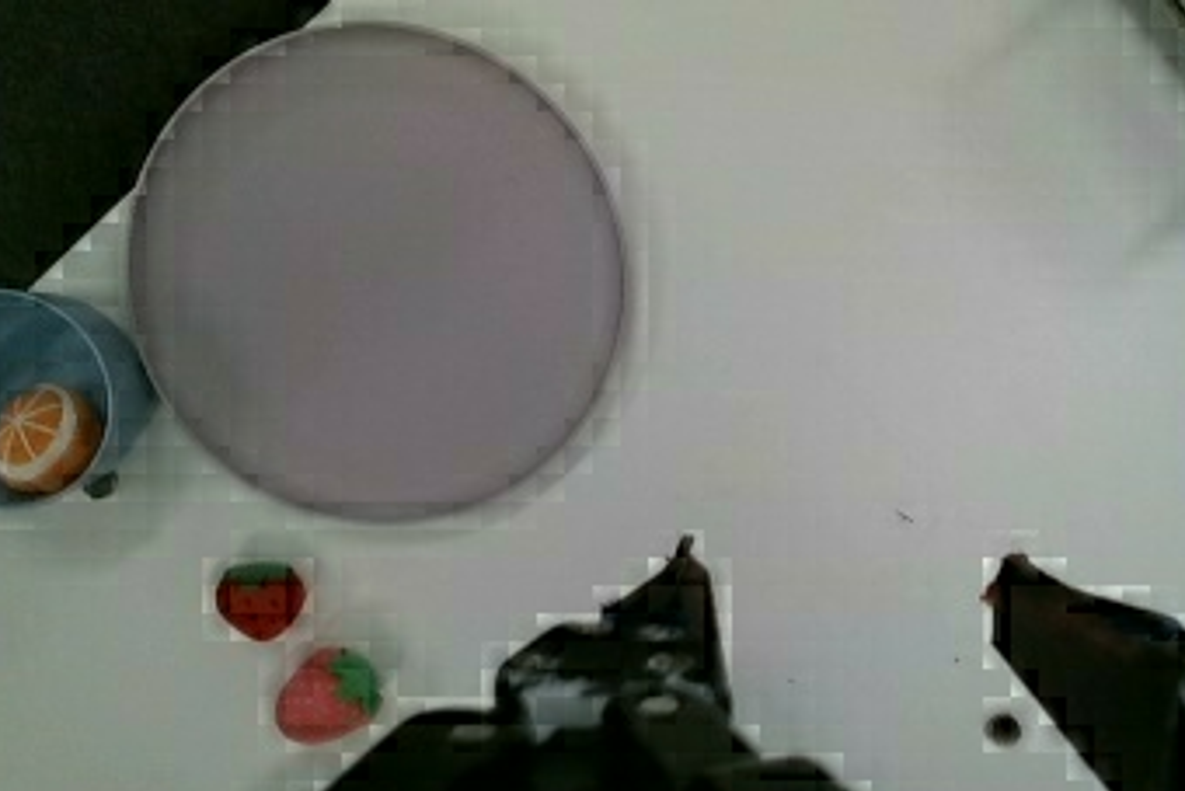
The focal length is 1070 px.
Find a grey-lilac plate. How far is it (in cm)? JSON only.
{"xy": [374, 270], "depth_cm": 55.5}
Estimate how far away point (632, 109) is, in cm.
57.0
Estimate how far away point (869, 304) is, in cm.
56.9
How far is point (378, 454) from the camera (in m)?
0.549
